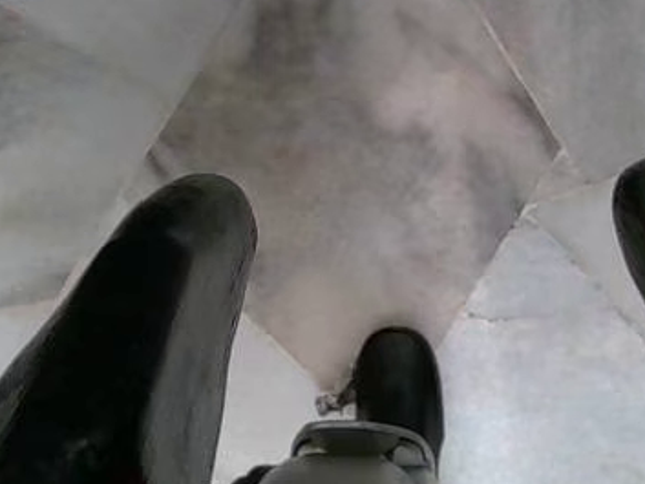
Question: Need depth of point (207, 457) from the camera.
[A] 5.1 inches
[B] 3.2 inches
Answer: B

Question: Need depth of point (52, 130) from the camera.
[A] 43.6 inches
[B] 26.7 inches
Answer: B

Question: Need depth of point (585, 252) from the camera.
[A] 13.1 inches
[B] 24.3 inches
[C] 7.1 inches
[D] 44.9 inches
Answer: B

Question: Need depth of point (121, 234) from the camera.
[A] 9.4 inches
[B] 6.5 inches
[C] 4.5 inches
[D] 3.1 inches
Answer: D

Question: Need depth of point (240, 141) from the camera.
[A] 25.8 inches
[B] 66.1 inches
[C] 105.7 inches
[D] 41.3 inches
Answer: A

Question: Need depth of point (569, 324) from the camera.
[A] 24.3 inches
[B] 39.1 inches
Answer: A

